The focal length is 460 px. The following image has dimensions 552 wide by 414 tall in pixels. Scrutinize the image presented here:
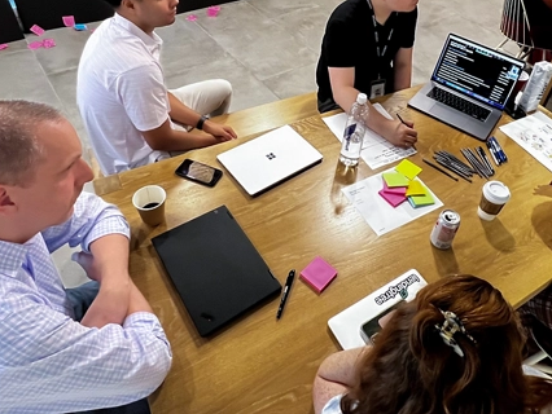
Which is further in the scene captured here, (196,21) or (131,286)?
(196,21)

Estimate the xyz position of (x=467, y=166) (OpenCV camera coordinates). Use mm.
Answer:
(646, -138, 1512)

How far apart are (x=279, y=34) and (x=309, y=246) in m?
3.13

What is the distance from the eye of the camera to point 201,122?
2158 mm

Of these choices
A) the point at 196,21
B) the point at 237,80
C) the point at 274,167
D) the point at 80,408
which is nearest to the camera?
the point at 80,408

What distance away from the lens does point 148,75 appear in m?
1.69

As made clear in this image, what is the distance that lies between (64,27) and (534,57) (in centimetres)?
373

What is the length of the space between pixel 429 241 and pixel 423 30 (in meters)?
3.31

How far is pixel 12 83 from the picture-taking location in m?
3.33

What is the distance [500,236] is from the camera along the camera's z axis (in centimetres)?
131

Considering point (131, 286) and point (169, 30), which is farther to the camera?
point (169, 30)

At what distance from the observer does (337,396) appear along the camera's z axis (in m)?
0.93

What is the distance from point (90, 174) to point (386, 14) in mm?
1436

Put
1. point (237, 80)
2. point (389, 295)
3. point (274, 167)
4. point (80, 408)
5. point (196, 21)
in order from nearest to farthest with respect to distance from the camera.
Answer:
point (80, 408)
point (389, 295)
point (274, 167)
point (237, 80)
point (196, 21)

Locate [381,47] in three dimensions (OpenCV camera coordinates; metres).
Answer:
(0.48, -0.72, 2.03)

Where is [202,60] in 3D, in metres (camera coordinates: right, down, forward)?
(-0.57, -1.16, 3.65)

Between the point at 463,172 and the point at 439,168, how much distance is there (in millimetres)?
76

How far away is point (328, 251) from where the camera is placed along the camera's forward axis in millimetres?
1262

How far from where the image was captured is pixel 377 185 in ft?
4.75

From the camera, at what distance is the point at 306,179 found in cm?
147

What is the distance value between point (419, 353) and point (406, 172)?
90 centimetres

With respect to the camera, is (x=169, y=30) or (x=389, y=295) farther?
(x=169, y=30)

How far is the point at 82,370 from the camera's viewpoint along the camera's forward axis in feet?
2.98
